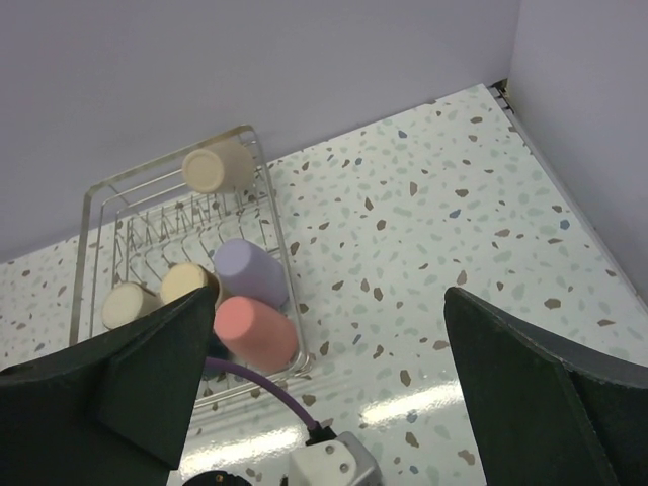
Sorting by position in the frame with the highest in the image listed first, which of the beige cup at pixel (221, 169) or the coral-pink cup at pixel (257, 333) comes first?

the beige cup

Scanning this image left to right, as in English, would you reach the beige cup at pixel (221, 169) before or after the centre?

before

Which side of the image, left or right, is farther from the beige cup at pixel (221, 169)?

right

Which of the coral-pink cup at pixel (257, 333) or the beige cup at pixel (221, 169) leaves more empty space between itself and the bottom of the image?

the beige cup

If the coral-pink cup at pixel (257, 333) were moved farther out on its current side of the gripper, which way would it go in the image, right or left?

left

